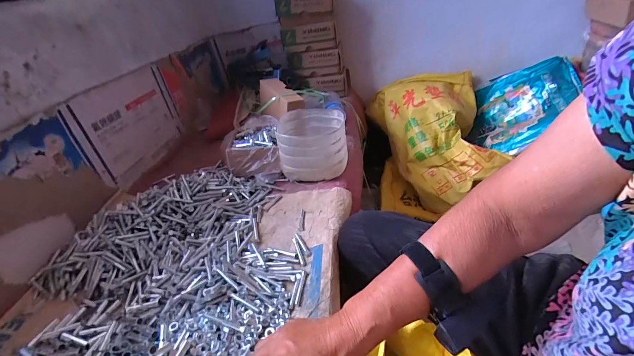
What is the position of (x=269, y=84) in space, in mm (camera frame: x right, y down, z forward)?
(-137, -271, 880)

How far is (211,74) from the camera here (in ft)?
3.624

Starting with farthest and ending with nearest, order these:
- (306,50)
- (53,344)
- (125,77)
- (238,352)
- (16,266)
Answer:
1. (306,50)
2. (125,77)
3. (16,266)
4. (53,344)
5. (238,352)

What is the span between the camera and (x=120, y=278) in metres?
0.502

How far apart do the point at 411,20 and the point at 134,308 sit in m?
1.104

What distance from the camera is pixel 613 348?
0.753 feet

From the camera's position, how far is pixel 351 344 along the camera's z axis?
1.017 feet

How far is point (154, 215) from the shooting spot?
0.594 metres

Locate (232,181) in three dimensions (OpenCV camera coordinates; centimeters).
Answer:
(-18.7, 0.8, 67.2)

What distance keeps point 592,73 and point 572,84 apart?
2.859 feet

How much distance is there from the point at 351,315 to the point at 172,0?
111.8 cm

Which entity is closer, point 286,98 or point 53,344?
point 53,344

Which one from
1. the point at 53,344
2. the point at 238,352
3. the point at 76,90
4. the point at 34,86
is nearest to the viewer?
the point at 238,352

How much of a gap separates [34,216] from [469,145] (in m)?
1.018

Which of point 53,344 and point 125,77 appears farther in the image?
point 125,77

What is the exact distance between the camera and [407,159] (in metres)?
1.036

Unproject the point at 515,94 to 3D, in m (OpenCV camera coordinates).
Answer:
(0.653, -0.275, 1.002)

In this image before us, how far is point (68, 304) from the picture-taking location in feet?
1.604

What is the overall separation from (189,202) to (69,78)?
0.352m

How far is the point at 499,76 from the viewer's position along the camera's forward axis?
1.052m

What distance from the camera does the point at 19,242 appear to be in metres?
0.515

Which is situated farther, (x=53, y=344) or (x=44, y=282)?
(x=44, y=282)

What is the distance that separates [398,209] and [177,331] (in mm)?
758
